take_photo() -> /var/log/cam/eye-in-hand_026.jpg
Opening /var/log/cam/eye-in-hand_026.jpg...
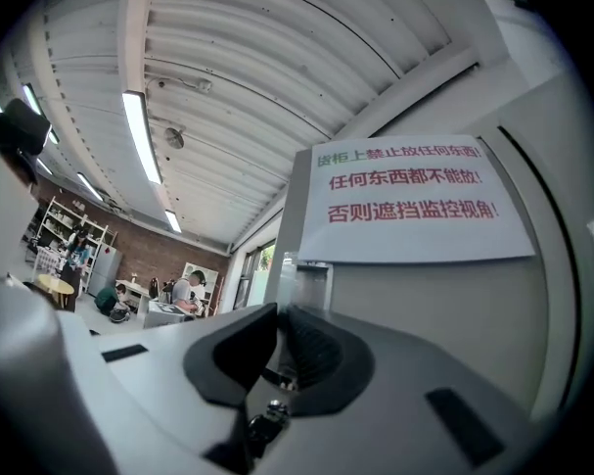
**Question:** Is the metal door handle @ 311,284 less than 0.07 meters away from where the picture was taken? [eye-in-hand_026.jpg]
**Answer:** Nope.

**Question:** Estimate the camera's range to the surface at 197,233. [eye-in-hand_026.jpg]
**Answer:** About 3.94 meters.

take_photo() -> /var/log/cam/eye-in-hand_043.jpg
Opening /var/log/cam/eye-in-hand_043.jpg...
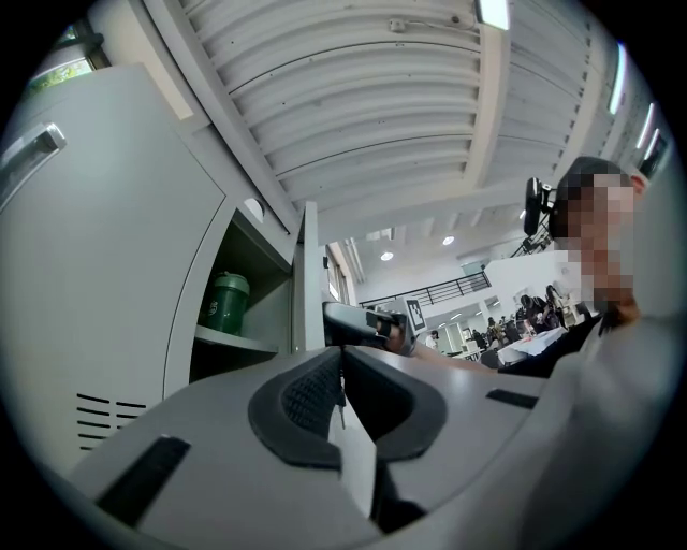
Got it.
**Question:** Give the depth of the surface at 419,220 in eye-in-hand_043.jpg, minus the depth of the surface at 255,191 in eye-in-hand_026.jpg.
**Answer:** -0.48 meters.

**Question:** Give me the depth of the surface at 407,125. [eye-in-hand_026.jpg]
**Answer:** About 0.66 meters.

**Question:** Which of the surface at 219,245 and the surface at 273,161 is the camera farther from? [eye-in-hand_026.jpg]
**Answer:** The surface at 219,245.

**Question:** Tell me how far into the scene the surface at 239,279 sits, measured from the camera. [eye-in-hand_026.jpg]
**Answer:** About 3.71 meters.

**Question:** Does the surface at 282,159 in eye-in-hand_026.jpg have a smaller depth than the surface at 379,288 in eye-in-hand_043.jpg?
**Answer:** Yep.

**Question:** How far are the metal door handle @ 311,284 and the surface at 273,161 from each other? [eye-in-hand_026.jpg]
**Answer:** About 1.60 meters.

